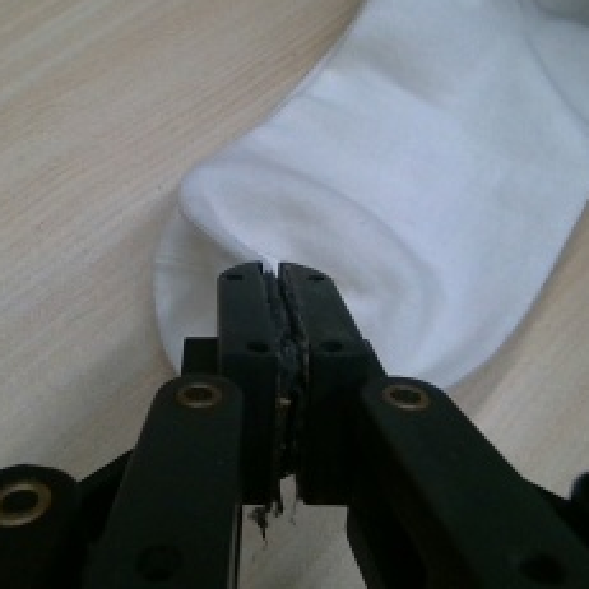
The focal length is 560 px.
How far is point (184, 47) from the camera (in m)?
0.169
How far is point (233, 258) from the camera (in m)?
0.110
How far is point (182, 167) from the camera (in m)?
0.151
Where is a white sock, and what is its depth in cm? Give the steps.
Pixel: (409, 182)
Edge pixels: (301, 85), (529, 308)
Size in pixels = √((529 − 301)² + (308 − 85)²) = 319 px
Real size ≈ 8.9 cm
Distance from the camera = focal length × real size ÷ size in pixels = 560 × 8.9 ÷ 319 = 15.6 cm
